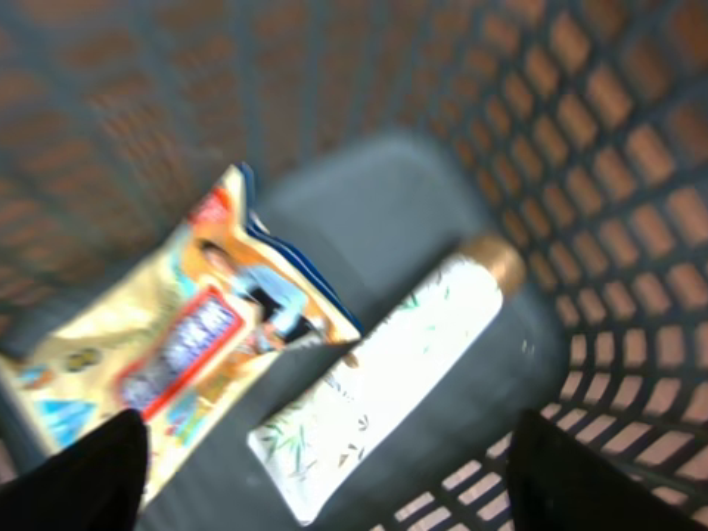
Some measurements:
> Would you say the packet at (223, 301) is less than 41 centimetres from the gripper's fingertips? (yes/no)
Yes.
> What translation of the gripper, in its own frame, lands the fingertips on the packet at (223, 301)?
5.6 centimetres left / 7.0 centimetres down / 17.3 centimetres forward.
